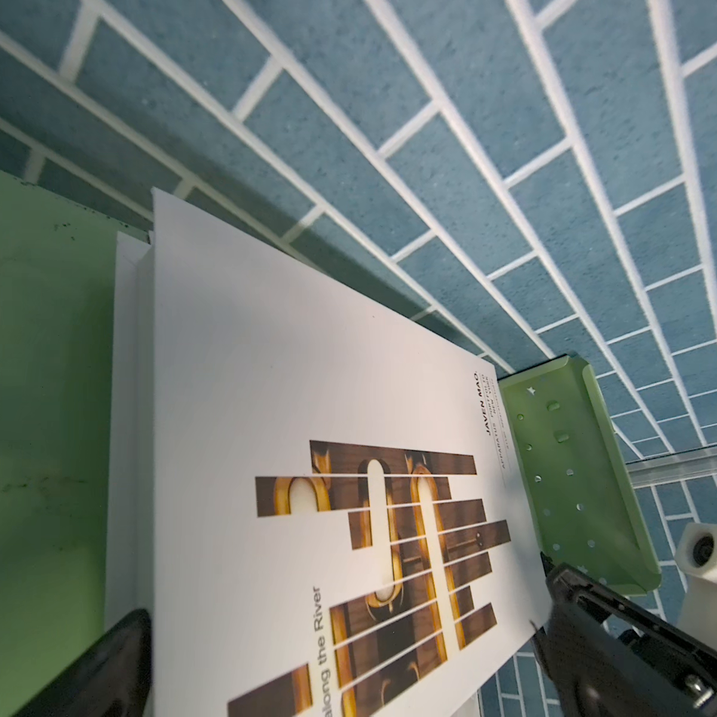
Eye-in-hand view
Lateral shift needed to align the end effector with the large white book (meters)?
Approximately 0.01 meters left.
Teleop check — nudging the hand 0.02 meters forward, would it still be short of the large white book? Return a boolean.
true
